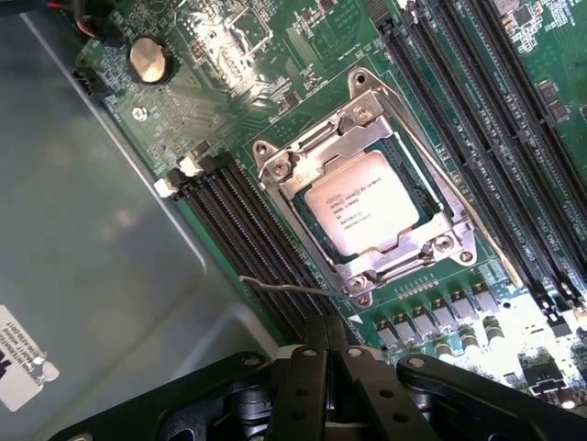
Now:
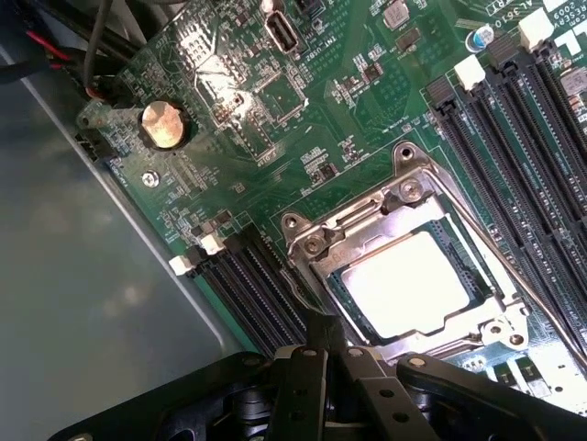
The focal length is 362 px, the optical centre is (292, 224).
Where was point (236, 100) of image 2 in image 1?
[210, 36]
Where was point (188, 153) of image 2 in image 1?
[171, 88]
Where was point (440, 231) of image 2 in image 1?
[392, 151]
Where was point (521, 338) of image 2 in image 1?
[470, 255]
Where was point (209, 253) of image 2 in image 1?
[188, 175]
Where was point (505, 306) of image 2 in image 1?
[454, 223]
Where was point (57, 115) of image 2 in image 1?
[58, 55]
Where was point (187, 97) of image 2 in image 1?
[169, 35]
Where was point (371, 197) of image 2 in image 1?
[329, 119]
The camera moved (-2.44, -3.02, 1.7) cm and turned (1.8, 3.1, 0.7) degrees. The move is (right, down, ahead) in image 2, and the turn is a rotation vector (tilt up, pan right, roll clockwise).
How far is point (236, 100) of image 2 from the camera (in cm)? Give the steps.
Same point in image 1: (210, 36)
Lens distortion: small
Corrected for the turn = (210, 36) rotated by (-1.8, -3.1, -0.7) degrees = (188, 49)
Disparity in y = 49 - 100 = -51 px
Pixels from centre = 49 - 224 = -175 px
Depth = (focal length * move down - pixels from centre * move ahead) / disparity = (362 * (-3.02) - (-175) * 1.7) / (-51) = (-1093.24 - (-297.5)) / (-51) = -795.74 / (-51) = 15.6 cm
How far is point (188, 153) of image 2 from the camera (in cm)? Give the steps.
Same point in image 1: (171, 88)
Lens distortion: small
Corrected for the turn = (171, 88) rotated by (-1.8, -3.1, -0.7) degrees = (149, 100)
Disparity in y = 100 - 153 = -53 px
Pixels from centre = 100 - 224 = -124 px
Depth = (focal length * move down - pixels from centre * move ahead) / disparity = (362 * (-3.02) - (-124) * 1.7) / (-53) = (-1093.24 - (-210.8)) / (-53) = -882.44 / (-53) = 16.6 cm
